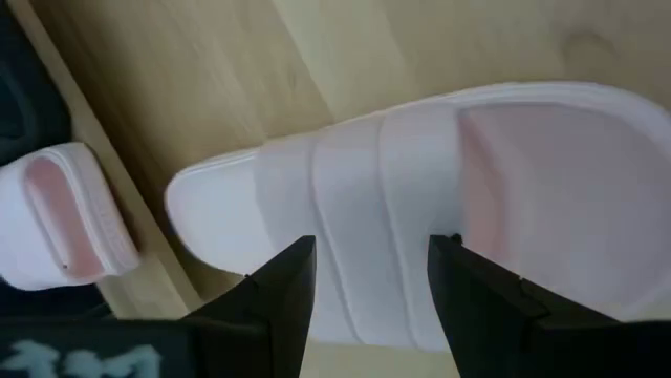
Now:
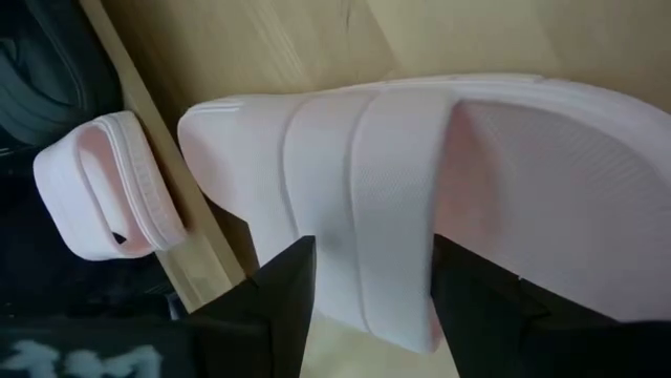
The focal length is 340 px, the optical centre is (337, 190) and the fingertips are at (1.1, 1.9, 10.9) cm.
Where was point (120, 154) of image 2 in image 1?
[76, 186]
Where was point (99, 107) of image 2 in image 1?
[46, 133]
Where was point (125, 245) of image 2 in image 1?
[74, 272]
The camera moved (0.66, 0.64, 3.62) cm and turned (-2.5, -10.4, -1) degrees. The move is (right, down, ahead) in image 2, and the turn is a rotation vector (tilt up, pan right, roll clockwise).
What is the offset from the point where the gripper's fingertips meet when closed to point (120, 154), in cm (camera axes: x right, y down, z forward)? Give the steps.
Same point in image 1: (76, 186)
Lens distortion: small
Corrected for the turn = (76, 186) rotated by (2.5, 10.4, 1) degrees = (163, 169)
Parallax in x = 163 - 120 = 43 px
Pixels from centre = 163 - 337 = -174 px
Depth = (focal length * move right - pixels from centre * move ahead) / parallax = (340 * 0.66 - (-174) * 3.62) / 43 = (224.4 - (-629.88)) / 43 = 854.28 / 43 = 19.9 cm
Right of the camera = (x - centre x) * depth / focal length = (120 - 337) * 19.9 / 340 = -12.7 cm
Down from the camera = (y - centre y) * depth / focal length = (154 - 190) * 19.9 / 340 = -2.1 cm
Offset = (right, down, depth) - fingertips = (-12.7, -2.1, 19.9) - (1.1, 1.9, 10.9) = (-13.8, -4.0, 9.0) cm
If I closed now, would that point be between the fingertips? no
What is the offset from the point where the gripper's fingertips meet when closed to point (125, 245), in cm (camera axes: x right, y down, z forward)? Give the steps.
Same point in image 1: (74, 272)
Lens distortion: small
Corrected for the turn = (74, 272) rotated by (2.5, 10.4, 1) degrees = (162, 245)
Parallax in x = 162 - 125 = 37 px
Pixels from centre = 162 - 337 = -175 px
Depth = (focal length * move right - pixels from centre * move ahead) / parallax = (340 * 0.66 - (-175) * 3.62) / 37 = (224.4 - (-633.5)) / 37 = 857.9 / 37 = 23.2 cm
Right of the camera = (x - centre x) * depth / focal length = (125 - 337) * 23.2 / 340 = -14.5 cm
Down from the camera = (y - centre y) * depth / focal length = (245 - 190) * 23.2 / 340 = 3.8 cm
Offset = (right, down, depth) - fingertips = (-14.5, 3.8, 23.2) - (1.1, 1.9, 10.9) = (-15.6, 1.9, 12.3) cm
If I closed now, would that point be between the fingertips? no
